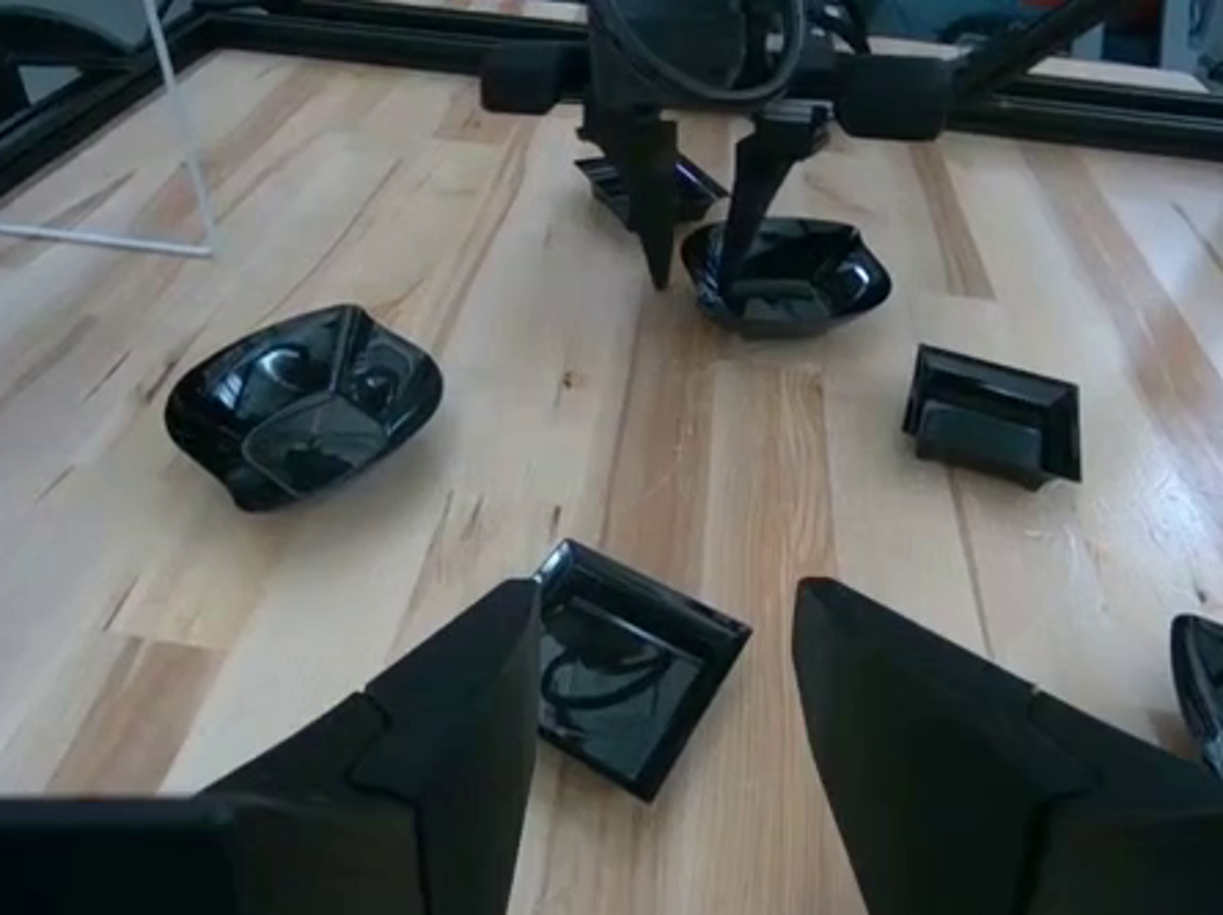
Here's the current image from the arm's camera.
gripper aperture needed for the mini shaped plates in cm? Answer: 8.2
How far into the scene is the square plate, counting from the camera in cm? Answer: 24.8
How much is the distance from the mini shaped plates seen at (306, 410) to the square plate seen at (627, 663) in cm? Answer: 13.7
